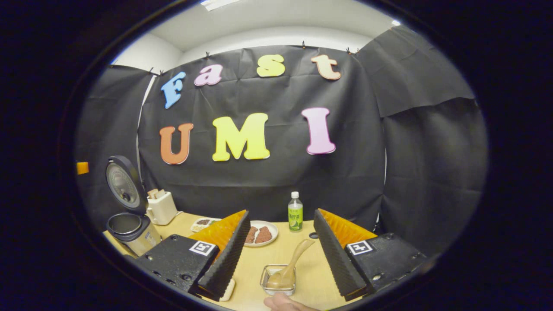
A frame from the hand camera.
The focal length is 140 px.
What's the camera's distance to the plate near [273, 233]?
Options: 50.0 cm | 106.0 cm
50.0 cm
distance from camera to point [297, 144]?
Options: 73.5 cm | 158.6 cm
73.5 cm
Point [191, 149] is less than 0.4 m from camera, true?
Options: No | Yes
No
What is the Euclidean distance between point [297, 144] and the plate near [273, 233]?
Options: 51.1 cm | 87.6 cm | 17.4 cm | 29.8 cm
51.1 cm
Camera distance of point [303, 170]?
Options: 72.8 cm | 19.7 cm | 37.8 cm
72.8 cm
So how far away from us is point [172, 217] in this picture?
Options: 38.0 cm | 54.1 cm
54.1 cm
